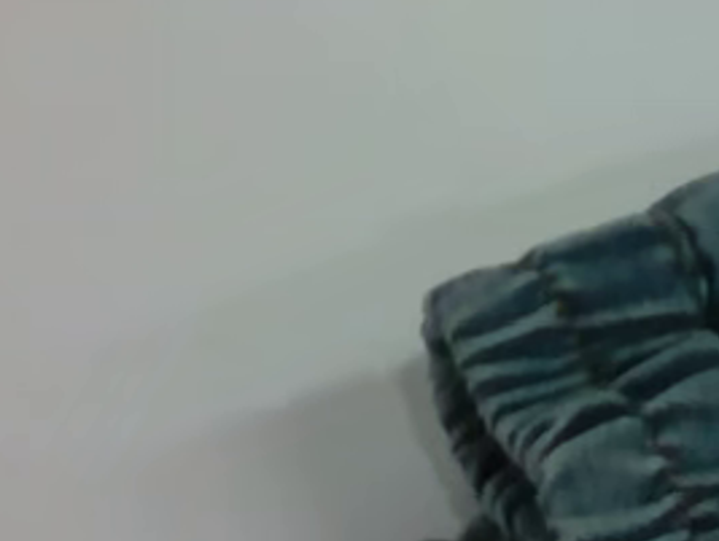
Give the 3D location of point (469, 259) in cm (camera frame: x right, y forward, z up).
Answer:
(1.9, 29.0, 0.2)

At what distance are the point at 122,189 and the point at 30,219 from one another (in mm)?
17

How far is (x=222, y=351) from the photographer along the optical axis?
0.918 feet

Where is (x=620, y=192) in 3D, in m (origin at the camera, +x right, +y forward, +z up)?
(0.048, 0.299, 0.014)

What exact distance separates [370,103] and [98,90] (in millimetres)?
52

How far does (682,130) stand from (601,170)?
1.9 centimetres

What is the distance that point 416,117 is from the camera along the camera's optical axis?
12.34 inches

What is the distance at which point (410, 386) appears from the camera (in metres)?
0.27

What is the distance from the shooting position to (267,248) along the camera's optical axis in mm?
294

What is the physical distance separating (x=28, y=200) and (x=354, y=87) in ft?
0.21

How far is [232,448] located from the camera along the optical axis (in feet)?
0.88

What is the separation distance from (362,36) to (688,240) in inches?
4.49

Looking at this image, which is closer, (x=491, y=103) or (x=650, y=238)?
(x=650, y=238)

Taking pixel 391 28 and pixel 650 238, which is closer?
pixel 650 238

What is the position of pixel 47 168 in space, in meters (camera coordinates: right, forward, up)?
(-0.056, 0.308, 0.019)

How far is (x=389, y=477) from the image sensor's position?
0.860 ft

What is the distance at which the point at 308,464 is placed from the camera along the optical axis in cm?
26.5

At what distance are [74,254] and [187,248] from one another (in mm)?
19

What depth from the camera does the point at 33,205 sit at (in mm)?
302

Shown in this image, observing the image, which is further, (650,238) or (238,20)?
(238,20)

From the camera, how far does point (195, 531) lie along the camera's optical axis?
259 millimetres
